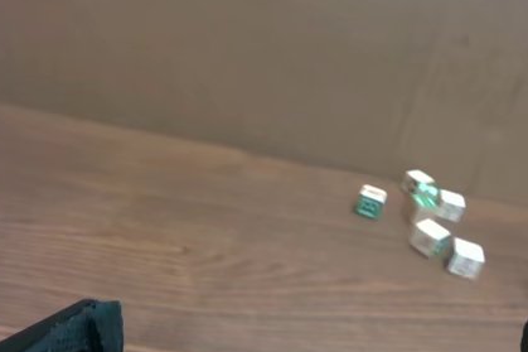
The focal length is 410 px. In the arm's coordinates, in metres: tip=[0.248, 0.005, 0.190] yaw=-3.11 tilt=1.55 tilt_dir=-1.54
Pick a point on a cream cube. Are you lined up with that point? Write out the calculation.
Cream cube: at (465, 261)
Spot straight below the gripper: below the picture
Offset right in the picture ≈ 0.218 m
Offset up in the picture ≈ 0.293 m
Picture right, in the arm's axes = (cos(yaw), sin(yaw)) = (cos(-3.11), sin(-3.11)) = (-1.000, -0.032)
Picture up, in the arm's axes = (-sin(yaw), cos(yaw)) = (0.032, -1.000)
Move = offset right × picture right + offset up × picture up = 0.218 × (-1.000, -0.032) + 0.293 × (0.032, -1.000) = (-0.209, -0.300) m
Goal = tip + move = (0.248, 0.005) + (-0.209, -0.300) = (0.039, -0.295) m
Distance to move = √((-0.209)² + (-0.300)²) = 0.366 m
Lined up (within 0.02 m)? 0.366 ≥ 0.02, so no
